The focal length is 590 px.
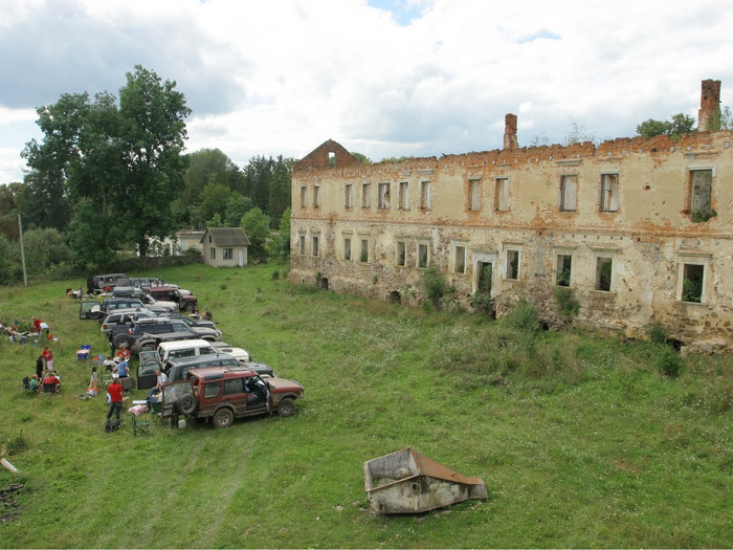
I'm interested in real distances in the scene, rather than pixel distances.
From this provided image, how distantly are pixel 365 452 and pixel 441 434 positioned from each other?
226cm

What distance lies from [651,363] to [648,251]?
4.54 m

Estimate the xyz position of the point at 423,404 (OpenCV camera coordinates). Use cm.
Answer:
(171, 390, 1778)

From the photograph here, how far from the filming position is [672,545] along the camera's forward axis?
32.9ft

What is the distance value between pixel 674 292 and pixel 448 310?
439 inches

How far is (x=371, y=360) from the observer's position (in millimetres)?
22737

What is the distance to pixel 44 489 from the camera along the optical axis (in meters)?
12.7

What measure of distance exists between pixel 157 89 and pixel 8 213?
1574 inches

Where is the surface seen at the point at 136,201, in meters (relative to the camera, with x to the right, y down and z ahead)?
(-19.30, -6.16, 49.49)

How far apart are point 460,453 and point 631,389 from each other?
678 cm

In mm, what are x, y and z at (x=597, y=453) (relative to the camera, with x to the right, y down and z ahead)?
(5379, 4147, 13822)

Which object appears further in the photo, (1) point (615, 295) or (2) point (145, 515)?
(1) point (615, 295)

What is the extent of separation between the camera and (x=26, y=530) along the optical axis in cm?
1114

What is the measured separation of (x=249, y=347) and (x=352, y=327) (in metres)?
5.24

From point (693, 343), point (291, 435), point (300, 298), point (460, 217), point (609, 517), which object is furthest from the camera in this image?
point (300, 298)

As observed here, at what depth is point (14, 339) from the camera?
26392 millimetres

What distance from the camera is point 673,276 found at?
71.9 feet

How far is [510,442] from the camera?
47.9 ft

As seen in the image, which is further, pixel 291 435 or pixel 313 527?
pixel 291 435

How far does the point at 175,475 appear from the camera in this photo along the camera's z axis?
1353 centimetres

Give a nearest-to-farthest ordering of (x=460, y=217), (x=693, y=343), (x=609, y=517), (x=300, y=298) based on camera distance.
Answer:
(x=609, y=517) < (x=693, y=343) < (x=460, y=217) < (x=300, y=298)

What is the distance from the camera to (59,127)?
1885 inches

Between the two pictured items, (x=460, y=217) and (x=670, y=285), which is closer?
(x=670, y=285)
